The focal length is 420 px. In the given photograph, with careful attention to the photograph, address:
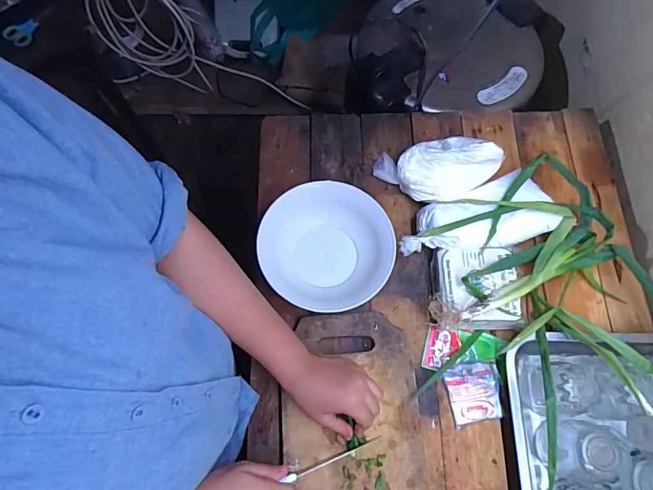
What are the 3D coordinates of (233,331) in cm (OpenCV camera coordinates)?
(-10.7, 9.8, 48.4)

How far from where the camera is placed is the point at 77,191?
0.263m

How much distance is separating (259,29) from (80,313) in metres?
1.458

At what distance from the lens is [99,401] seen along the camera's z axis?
25.2 cm

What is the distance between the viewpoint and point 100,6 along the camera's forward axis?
3.988ft

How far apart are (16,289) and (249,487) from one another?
345mm

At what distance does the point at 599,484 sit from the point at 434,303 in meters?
0.280

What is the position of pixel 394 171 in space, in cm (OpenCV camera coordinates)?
(10.8, -11.7, 67.8)

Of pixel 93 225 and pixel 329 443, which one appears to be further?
pixel 329 443

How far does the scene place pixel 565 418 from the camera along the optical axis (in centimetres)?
54.0

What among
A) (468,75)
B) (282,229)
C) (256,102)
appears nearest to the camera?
(282,229)

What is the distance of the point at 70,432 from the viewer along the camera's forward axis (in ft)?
0.773

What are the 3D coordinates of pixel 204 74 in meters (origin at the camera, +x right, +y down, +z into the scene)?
(-0.409, -0.572, 1.423)

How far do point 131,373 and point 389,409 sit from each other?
37.8 cm

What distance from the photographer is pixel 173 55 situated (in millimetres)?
1279

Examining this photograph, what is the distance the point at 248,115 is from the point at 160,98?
1.054ft

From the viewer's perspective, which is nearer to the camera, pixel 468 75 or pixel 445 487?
pixel 445 487

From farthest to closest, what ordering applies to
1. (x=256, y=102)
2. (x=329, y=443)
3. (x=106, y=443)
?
1. (x=256, y=102)
2. (x=329, y=443)
3. (x=106, y=443)

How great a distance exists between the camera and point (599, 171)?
2.290ft

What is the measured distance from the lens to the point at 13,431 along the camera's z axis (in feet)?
0.697

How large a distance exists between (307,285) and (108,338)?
1.218 ft

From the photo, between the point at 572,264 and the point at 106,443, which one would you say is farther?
the point at 572,264

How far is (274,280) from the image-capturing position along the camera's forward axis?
22.81 inches
